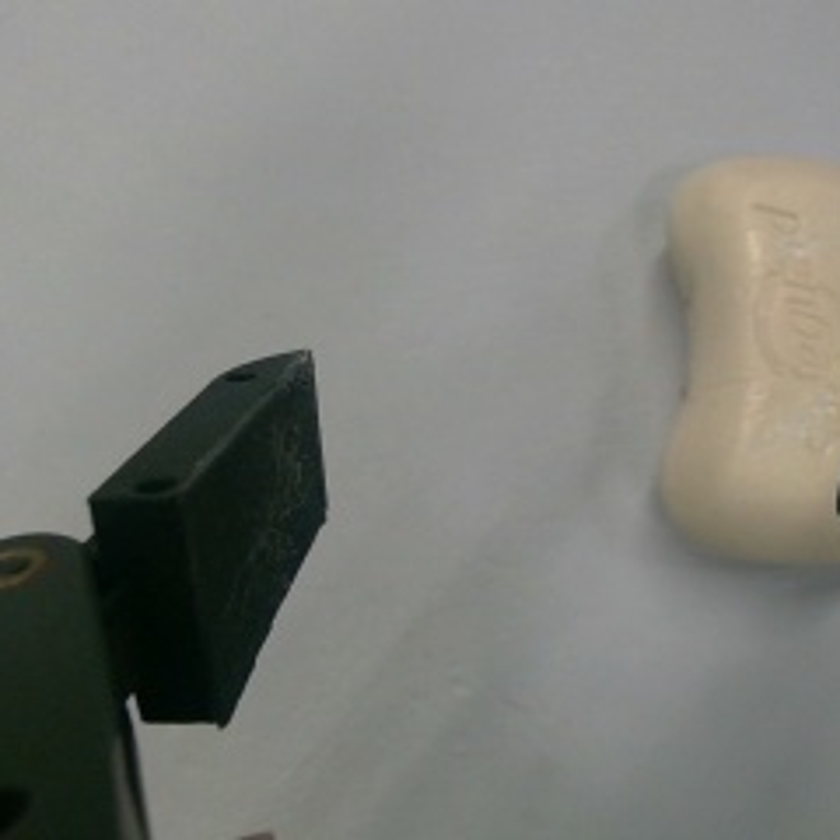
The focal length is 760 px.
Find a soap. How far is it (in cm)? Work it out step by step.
Position in the image: (775, 218)
Edges: (769, 561), (780, 159)
Apparent size = sqrt((780 - 769)^2 + (561 - 159)^2) = 402 px
Real size: about 8.9 cm
Depth = focal length * real size / apparent size = 760 * 8.9 / 402 = 16.8 cm
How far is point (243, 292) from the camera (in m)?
0.193
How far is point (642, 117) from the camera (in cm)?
20.6
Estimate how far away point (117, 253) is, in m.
0.195
